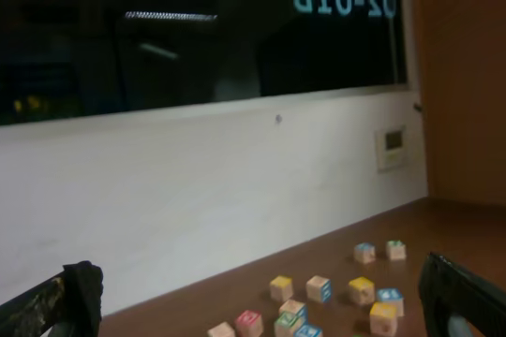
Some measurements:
Calculate the tool-frame translation, excluding approach, that aligns the gripper with the wooden block seen at <382, 316>. (in meters) -> 0.192 meters to the right, 0.313 meters down.
How far is the wooden block seen at <382, 316> beyond where the jaws currently end, along the gripper axis? (in meters) -> 0.229 meters.
